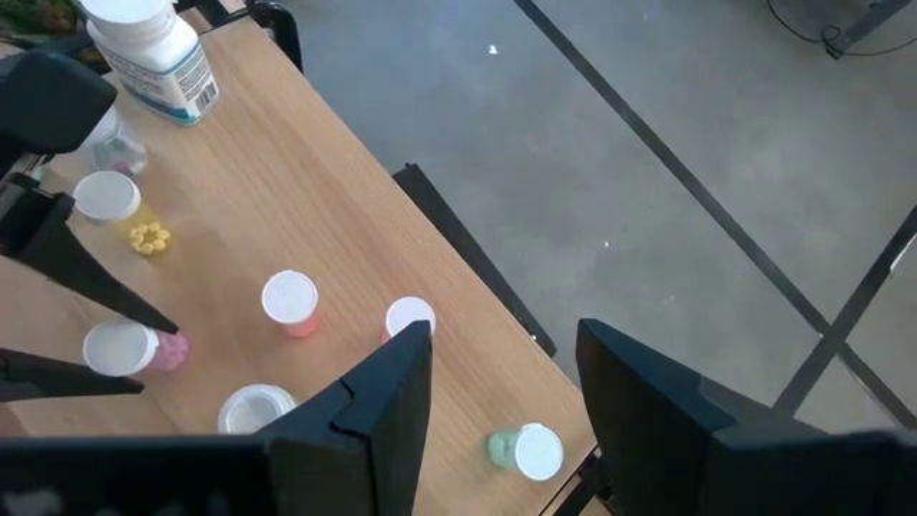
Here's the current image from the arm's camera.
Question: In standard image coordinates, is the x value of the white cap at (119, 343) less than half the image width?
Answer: yes

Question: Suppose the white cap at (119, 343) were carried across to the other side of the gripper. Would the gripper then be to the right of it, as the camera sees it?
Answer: no

